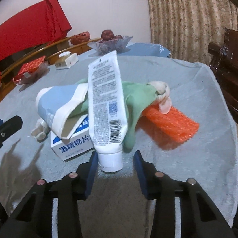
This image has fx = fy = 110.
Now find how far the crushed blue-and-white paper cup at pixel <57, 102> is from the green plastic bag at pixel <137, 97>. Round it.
0.10 metres

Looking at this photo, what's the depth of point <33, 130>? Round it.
0.16 metres

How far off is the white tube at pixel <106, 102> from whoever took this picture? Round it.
0.12 metres

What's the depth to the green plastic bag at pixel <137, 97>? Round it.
0.12 metres

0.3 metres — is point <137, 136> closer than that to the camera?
Yes

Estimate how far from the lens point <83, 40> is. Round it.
1.07 metres

